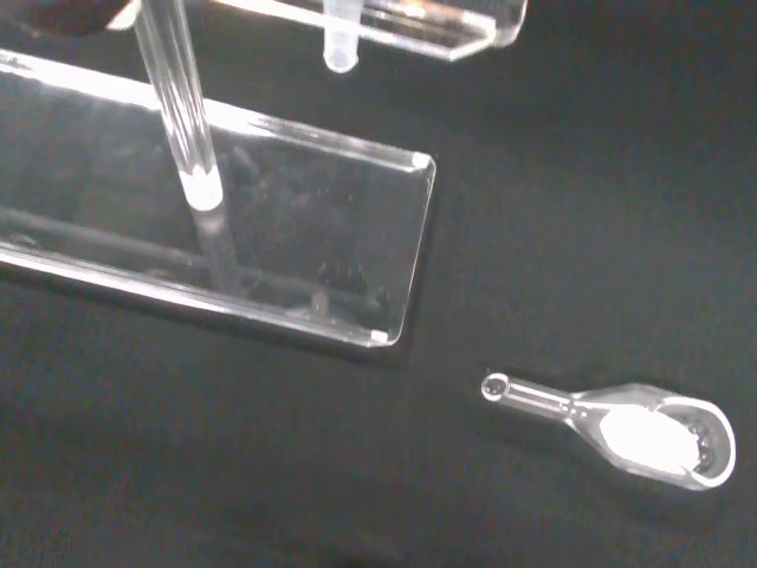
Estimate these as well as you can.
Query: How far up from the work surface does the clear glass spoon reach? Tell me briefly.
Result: It stands 0.023m high.
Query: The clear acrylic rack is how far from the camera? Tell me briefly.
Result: It's 0.328m away.
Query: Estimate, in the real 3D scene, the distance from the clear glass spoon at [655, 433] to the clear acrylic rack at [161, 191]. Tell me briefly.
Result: Around 0.241m, point to point.
